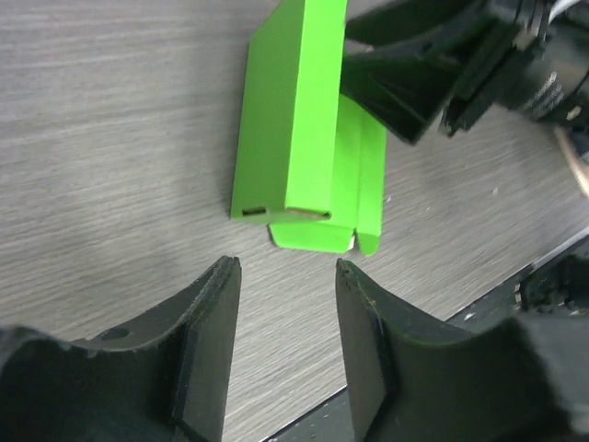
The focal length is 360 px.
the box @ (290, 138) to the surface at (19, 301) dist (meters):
0.160
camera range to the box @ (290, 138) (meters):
0.175
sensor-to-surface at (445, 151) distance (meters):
0.350
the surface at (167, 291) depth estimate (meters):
0.218
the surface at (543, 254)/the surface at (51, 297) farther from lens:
surface at (543, 254)
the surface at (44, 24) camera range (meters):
0.192
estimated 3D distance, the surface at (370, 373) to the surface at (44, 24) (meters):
0.234
